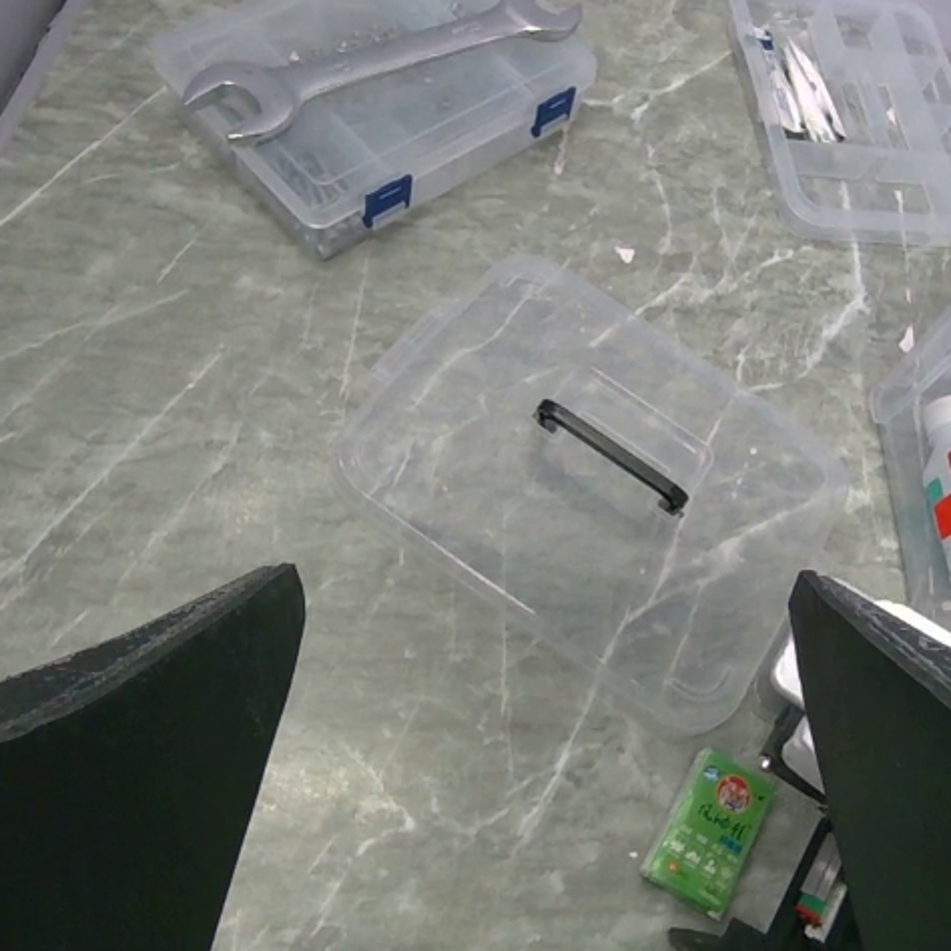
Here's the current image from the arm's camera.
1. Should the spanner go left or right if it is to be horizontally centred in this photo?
right
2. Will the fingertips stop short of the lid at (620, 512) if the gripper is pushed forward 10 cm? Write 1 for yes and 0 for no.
1
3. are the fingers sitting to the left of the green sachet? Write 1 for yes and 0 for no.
1
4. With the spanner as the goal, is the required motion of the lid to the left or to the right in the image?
left
